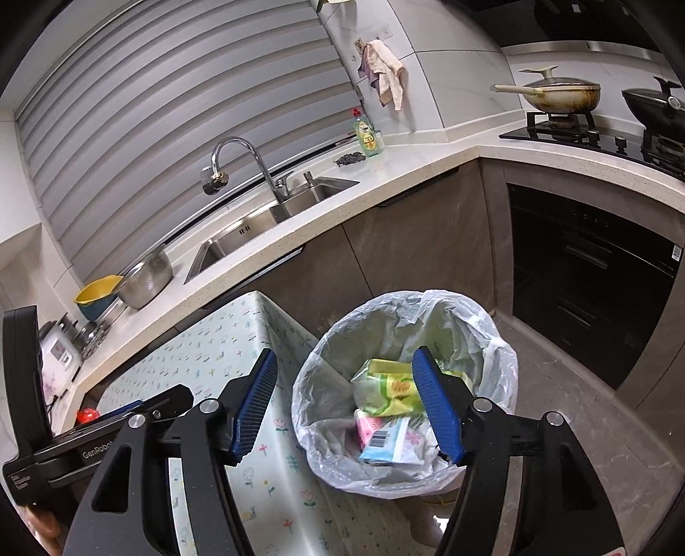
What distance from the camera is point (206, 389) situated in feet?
1.209

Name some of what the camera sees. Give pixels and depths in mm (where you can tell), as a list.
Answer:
- trash bin (484, 329): 261 mm
- dark oven (600, 274)
- yellow-green plastic bag (390, 385): 323 mm

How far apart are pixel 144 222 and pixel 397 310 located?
117.3cm

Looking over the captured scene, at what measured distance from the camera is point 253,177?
3.465ft

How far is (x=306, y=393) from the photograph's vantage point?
0.308 metres

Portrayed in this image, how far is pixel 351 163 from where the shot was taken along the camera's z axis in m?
1.030

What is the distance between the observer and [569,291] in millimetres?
621

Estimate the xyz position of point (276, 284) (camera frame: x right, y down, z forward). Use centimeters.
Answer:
(-16.6, -0.8, 64.1)

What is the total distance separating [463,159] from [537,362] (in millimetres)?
819

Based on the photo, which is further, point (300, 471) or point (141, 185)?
point (141, 185)

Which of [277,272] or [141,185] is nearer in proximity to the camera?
[277,272]

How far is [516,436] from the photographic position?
6.3 centimetres

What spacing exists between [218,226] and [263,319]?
742 millimetres

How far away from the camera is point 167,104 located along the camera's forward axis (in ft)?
2.428

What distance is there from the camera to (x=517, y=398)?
774mm

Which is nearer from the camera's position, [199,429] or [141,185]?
[199,429]

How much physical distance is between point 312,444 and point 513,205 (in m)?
0.836

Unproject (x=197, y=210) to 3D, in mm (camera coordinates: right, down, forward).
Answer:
(-649, -343, 1015)
